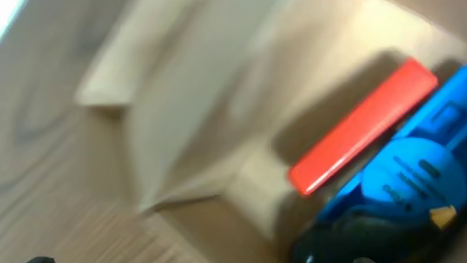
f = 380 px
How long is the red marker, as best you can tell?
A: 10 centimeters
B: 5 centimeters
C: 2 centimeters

A

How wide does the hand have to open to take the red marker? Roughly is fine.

2 centimeters

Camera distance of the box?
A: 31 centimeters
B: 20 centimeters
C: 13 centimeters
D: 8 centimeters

B

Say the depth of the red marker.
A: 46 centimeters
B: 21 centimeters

B

